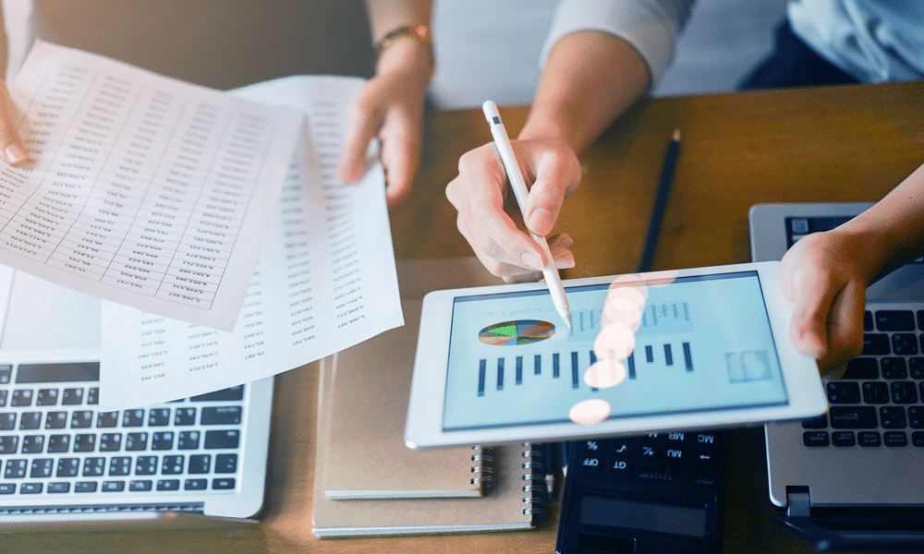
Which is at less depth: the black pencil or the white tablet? Should be the white tablet.
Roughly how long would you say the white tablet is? Around 21.4 centimeters, longest side.
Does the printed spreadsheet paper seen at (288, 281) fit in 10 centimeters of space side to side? No
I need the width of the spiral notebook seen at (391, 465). Best guess: 15.3 centimeters.
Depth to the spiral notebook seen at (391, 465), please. About 42.3 centimeters.
